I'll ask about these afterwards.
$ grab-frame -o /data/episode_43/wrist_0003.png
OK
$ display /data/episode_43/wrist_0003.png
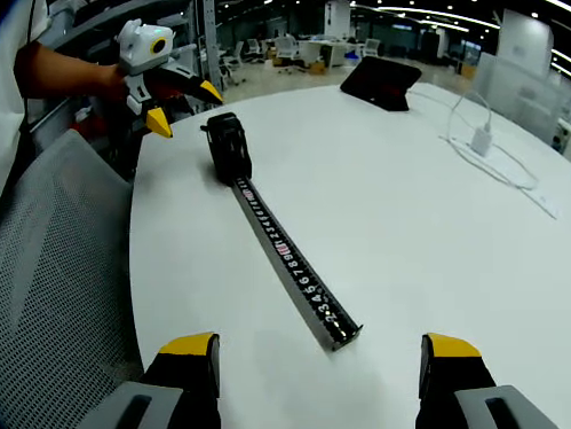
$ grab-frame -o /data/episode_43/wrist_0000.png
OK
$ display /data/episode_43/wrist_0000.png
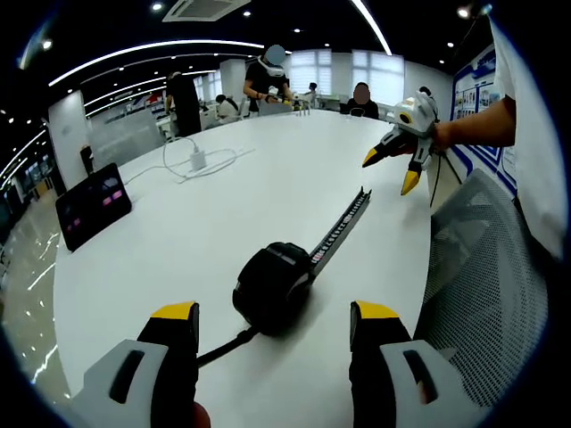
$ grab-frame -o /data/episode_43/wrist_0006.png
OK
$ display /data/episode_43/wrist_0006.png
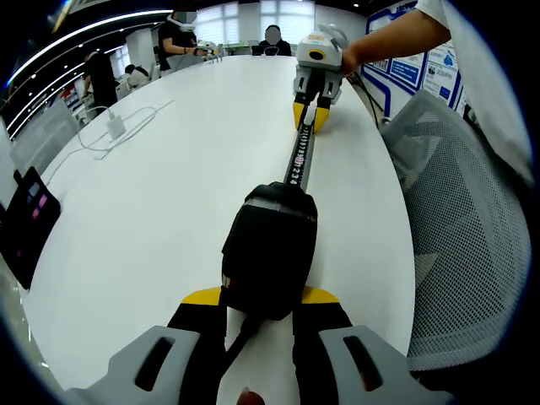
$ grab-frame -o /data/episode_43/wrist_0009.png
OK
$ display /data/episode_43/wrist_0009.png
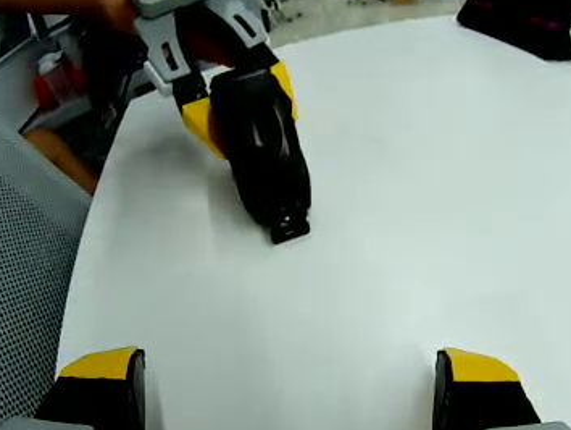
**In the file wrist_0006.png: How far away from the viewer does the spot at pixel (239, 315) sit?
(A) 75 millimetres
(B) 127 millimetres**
B

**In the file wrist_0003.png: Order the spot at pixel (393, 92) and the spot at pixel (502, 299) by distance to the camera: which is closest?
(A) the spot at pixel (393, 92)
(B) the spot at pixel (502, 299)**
B

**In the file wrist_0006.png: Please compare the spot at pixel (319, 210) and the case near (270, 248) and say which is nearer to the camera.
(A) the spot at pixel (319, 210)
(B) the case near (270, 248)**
B

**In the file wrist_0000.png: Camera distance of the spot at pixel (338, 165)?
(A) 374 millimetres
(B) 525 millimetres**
B

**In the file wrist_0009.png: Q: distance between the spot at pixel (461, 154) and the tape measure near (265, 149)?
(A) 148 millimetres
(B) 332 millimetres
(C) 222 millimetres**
A

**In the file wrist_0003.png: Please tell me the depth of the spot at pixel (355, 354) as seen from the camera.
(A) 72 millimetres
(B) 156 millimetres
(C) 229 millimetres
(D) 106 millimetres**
B

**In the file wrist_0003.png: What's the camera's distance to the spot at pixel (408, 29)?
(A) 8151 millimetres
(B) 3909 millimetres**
B

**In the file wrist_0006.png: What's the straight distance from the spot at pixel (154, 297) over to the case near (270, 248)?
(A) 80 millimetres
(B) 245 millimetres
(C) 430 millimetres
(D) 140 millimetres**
D

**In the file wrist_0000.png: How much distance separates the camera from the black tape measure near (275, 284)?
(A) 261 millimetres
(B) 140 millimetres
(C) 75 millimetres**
B

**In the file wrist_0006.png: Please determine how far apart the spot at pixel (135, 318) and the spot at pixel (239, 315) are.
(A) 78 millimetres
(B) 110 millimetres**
B

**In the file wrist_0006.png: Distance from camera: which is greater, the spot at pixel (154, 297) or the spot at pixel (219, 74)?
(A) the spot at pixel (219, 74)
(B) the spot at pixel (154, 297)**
A

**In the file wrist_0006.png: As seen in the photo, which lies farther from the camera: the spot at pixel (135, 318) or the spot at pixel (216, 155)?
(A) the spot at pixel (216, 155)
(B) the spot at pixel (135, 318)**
A

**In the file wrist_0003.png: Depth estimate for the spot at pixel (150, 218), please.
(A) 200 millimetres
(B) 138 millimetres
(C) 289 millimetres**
C

